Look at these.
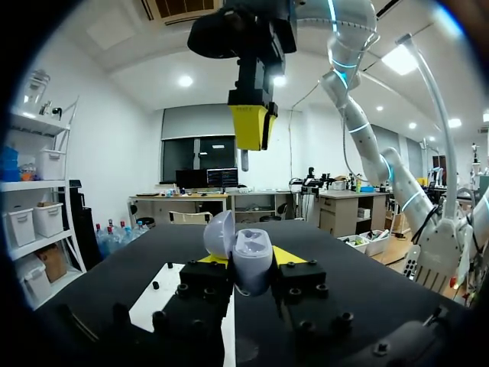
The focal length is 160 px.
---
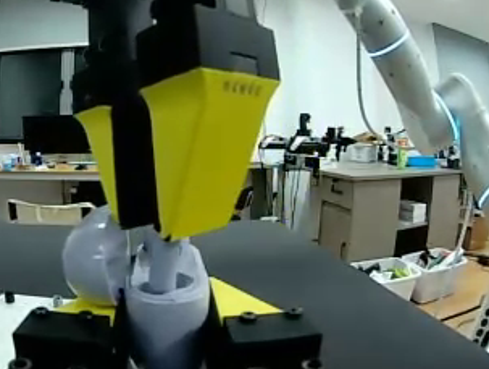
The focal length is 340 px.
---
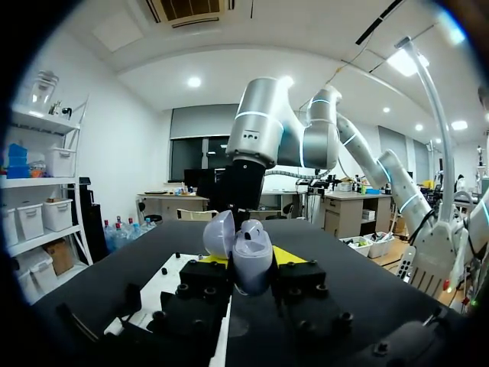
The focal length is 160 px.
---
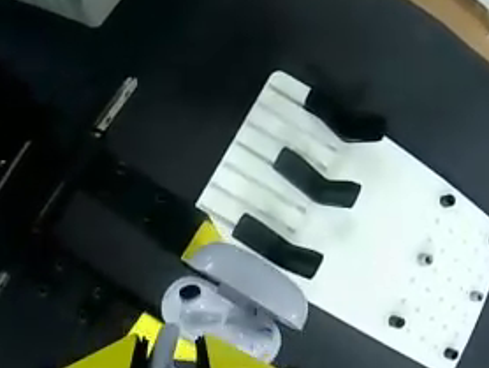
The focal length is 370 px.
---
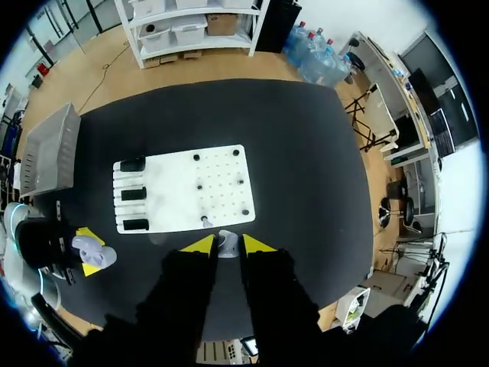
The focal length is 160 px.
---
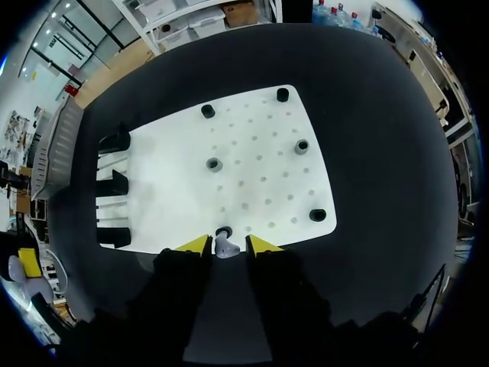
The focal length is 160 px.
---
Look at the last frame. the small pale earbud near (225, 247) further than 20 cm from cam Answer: Nope.
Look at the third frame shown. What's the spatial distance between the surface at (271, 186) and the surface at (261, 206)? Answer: It comes to 42 cm.
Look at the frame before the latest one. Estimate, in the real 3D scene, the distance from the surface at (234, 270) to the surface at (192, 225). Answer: roughly 13 cm
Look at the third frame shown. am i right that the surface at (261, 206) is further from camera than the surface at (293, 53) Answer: Yep.
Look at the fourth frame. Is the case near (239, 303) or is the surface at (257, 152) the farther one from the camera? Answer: I'd go with the surface at (257, 152).
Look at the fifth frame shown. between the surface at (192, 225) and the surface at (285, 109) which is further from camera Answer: The surface at (285, 109) is the farther one.
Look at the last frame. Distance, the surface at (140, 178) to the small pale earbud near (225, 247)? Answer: Straight line: 13 cm.
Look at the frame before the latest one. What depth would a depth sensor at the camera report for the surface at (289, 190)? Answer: 34 cm from the camera.
